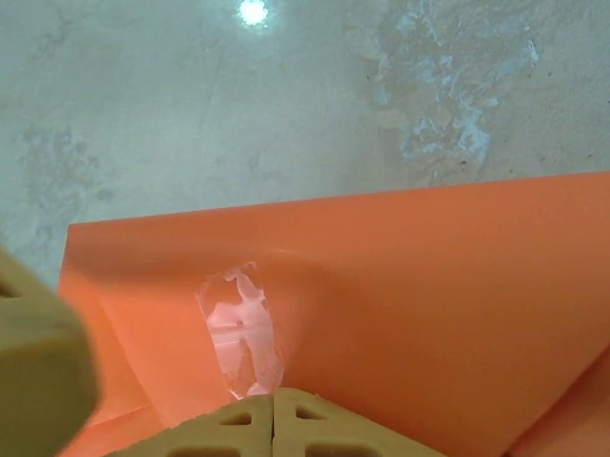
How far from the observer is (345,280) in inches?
3.24

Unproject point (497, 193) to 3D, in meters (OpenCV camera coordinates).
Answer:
(0.030, -0.005, 0.078)

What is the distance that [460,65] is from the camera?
238mm

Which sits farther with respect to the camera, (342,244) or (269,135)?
(269,135)

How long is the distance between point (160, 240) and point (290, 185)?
0.560 ft

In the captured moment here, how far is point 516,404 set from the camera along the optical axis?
0.221 ft

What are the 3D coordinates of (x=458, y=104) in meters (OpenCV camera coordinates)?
(0.072, -0.059, 0.237)

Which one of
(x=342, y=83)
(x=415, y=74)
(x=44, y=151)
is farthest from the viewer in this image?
(x=44, y=151)

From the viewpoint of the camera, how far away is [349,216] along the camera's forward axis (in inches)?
3.52

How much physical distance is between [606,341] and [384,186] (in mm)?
190

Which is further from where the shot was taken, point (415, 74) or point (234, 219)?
point (415, 74)

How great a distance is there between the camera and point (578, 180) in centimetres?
7.2

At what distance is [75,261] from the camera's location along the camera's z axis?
129 mm

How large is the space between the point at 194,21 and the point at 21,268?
0.999ft

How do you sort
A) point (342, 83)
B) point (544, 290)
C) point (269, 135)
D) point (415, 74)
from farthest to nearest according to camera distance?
point (269, 135) > point (342, 83) > point (415, 74) > point (544, 290)

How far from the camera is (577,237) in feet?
0.221

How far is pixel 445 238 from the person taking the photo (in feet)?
0.252

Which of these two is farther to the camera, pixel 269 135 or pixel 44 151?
pixel 44 151

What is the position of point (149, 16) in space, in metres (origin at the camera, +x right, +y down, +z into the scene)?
(-0.115, -0.157, 0.356)

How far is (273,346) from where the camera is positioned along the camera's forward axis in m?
0.092

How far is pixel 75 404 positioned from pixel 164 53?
0.327 metres

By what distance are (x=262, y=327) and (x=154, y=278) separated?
1.19 inches

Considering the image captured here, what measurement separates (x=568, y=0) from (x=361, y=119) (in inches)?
4.03
